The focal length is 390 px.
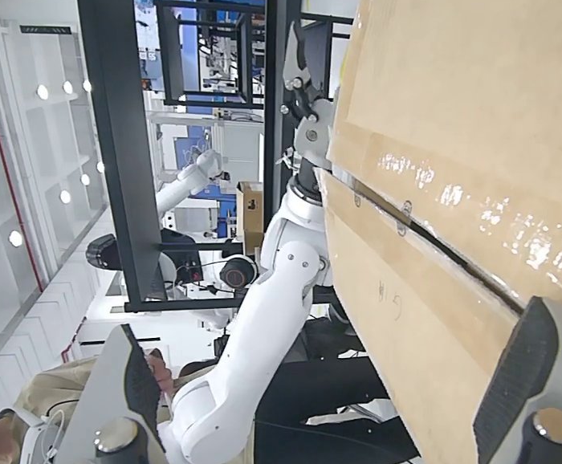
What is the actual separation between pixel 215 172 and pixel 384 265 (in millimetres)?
1544

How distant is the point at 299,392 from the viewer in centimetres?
93.7

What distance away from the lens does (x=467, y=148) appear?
140 mm

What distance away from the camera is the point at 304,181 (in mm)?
442

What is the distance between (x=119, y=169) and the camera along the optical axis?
799 millimetres

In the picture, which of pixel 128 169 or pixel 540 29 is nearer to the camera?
pixel 540 29

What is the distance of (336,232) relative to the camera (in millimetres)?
314

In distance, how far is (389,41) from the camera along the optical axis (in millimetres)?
223

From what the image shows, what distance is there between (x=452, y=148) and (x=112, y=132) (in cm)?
74.1

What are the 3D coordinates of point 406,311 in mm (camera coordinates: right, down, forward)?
(63, 43, 190)

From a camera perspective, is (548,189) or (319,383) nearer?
(548,189)

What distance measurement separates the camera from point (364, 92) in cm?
25.4

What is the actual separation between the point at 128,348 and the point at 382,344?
16.2 cm

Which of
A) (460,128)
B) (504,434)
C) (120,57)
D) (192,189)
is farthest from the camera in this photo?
(192,189)

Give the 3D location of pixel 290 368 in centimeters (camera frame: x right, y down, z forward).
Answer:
(1.9, 36.3, 98.3)

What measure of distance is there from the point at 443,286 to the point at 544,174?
0.07 meters

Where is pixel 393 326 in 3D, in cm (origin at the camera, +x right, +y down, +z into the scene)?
(6.2, 5.5, 20.8)

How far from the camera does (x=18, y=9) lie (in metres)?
4.62

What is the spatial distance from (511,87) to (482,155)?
23 mm

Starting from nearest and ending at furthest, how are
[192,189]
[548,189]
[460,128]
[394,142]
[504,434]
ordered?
[504,434] < [548,189] < [460,128] < [394,142] < [192,189]

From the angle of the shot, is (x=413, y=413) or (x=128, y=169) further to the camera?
(x=128, y=169)

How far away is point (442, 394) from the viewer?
0.517 ft

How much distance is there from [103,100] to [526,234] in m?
0.79
